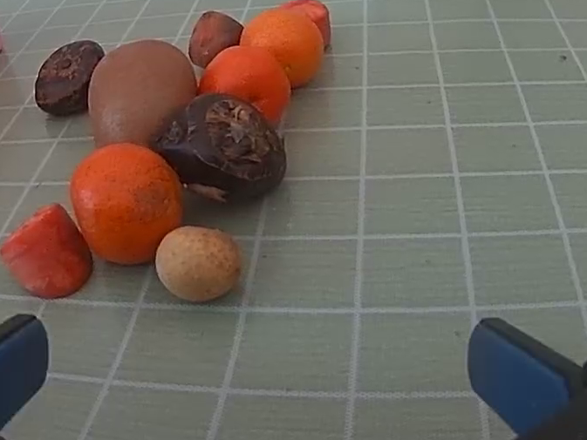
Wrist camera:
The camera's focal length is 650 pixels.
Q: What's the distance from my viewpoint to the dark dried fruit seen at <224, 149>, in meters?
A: 0.228 m
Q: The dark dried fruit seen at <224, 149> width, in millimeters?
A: 38 mm
